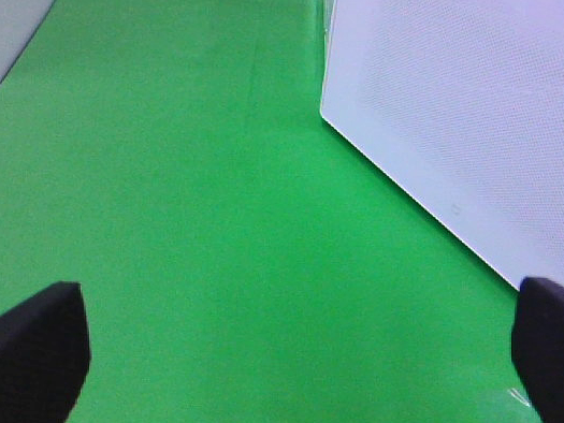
Tell me how far it is between the spot at x=99, y=397 and the spot at x=220, y=12. I need it in centimetres. Roughly 49.3 cm in a straight line.
What's the z-distance of the spot at x=301, y=254 from the camera (centimetres)? 44.3 cm, roughly.
Looking at this photo, would you say the spot at x=185, y=39 is nearer to the camera than the spot at x=408, y=320? (yes/no) No
